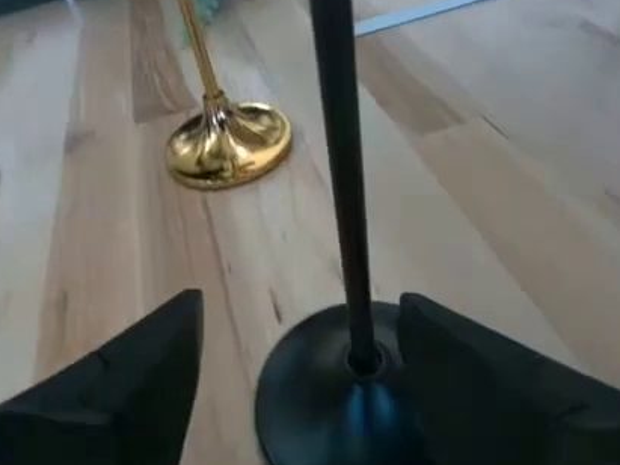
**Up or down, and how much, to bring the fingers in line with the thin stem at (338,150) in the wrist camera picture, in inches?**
Up by 1.6 in.

